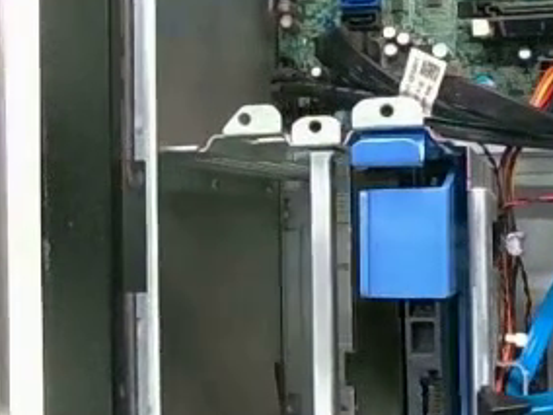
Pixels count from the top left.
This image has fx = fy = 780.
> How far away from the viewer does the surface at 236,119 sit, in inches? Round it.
8 in
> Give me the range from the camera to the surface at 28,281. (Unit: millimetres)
410 mm
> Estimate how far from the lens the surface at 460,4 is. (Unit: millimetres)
300 mm
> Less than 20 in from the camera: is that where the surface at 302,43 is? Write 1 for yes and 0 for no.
1
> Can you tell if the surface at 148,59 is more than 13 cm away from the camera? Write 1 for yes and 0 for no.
1
